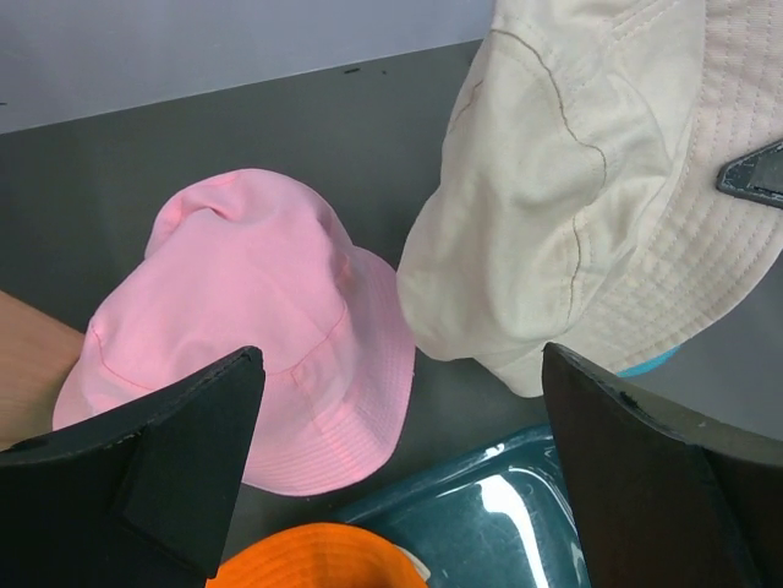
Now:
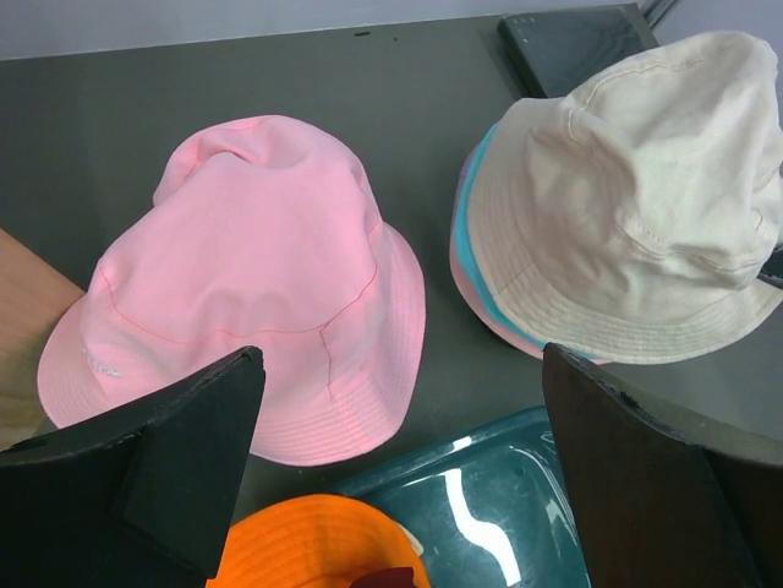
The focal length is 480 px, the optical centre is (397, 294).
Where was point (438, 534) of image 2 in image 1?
[446, 557]
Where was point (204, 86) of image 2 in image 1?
[204, 135]
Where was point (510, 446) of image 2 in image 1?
[513, 465]
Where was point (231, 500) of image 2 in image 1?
on the gripper
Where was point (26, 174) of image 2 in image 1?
[45, 231]
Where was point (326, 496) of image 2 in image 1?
[323, 525]
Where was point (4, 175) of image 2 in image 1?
[26, 234]
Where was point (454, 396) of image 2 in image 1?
[456, 418]
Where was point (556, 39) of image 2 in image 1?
hidden
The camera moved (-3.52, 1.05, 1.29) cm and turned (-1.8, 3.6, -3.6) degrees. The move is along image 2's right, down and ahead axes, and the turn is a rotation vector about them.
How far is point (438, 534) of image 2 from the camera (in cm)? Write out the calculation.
Match in image 1: (446, 557)
Lens distortion: small
With the camera's turn undone = (446, 557) rotated by (1.8, -3.6, 3.6) degrees = (399, 538)
Parallax in x = 399 - 438 = -39 px
Pixels from centre = 399 - 397 = 2 px
Depth = (focal length * move right - pixels from centre * move ahead) / parallax = (480 * (-3.52) - 2 * 1.29) / (-39) = (-1689.6 - 2.58) / (-39) = -1692.18 / (-39) = 43.4 cm
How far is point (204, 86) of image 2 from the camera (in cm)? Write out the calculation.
Match in image 1: (204, 135)
Lens distortion: small
With the camera's turn undone = (204, 135) rotated by (1.8, -3.6, 3.6) degrees = (177, 100)
Parallax in x = 177 - 204 = -27 px
Pixels from centre = 177 - 397 = -220 px
Depth = (focal length * move right - pixels from centre * move ahead) / parallax = (480 * (-3.52) - (-220) * 1.29) / (-27) = (-1689.6 - (-283.8)) / (-27) = -1405.8 / (-27) = 52.1 cm
